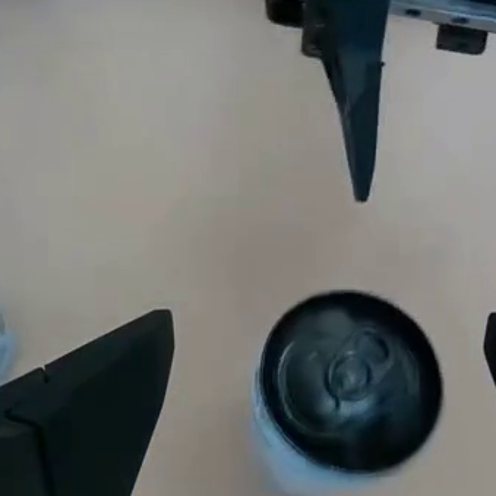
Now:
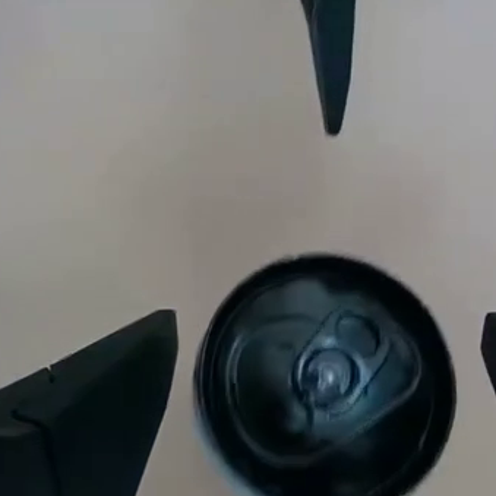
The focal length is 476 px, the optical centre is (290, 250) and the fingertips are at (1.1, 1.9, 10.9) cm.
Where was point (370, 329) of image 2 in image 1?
[381, 346]
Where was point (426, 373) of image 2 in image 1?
[422, 378]
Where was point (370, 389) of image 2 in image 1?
[381, 387]
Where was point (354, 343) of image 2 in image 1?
[369, 355]
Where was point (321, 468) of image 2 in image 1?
[344, 439]
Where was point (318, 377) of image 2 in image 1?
[343, 377]
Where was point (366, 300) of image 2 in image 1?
[379, 325]
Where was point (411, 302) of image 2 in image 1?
[411, 326]
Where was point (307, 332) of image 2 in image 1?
[335, 347]
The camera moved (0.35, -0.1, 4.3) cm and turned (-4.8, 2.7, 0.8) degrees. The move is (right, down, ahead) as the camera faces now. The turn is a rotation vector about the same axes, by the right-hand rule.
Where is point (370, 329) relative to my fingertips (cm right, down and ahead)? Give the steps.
In image 1: (381, 346)
Lens distortion: small
Corrected for the turn = (381, 346) rotated by (4.8, -2.7, -0.8) degrees = (358, 303)
Parallax in y = 303 - 329 = -26 px
Pixels from centre = 303 - 250 = 53 px
Depth = (focal length × move down - pixels from centre × move ahead) / parallax = (476 × (-0.1) - 53 × 4.3) / (-26) = (-47.6 - 227.9) / (-26) = -275.5 / (-26) = 10.6 cm
Right of the camera = (x - centre x) × depth / focal length = (370 - 290) × 10.6 / 476 = 1.8 cm
Down from the camera = (y - centre y) × depth / focal length = (329 - 250) × 10.6 / 476 = 1.8 cm
Offset = (right, down, depth) - fingertips = (1.8, 1.8, 10.6) - (1.1, 1.9, 10.9) = (0.7, -0.1, -0.3) cm
Between the fingers? yes
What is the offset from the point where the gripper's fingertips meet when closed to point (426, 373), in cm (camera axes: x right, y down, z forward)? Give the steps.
In image 1: (422, 378)
Lens distortion: small
Corrected for the turn = (422, 378) rotated by (4.8, -2.7, -0.8) degrees = (397, 333)
Parallax in y = 333 - 373 = -40 px
Pixels from centre = 333 - 250 = 83 px
Depth = (focal length × move down - pixels from centre × move ahead) / parallax = (476 × (-0.1) - 83 × 4.3) / (-40) = (-47.6 - 356.9) / (-40) = -404.5 / (-40) = 10.1 cm
Right of the camera = (x - centre x) × depth / focal length = (426 - 290) × 10.1 / 476 = 2.9 cm
Down from the camera = (y - centre y) × depth / focal length = (373 - 250) × 10.1 / 476 = 2.6 cm
Offset = (right, down, depth) - fingertips = (2.9, 2.6, 10.1) - (1.1, 1.9, 10.9) = (1.8, 0.7, -0.8) cm
Between the fingers? yes
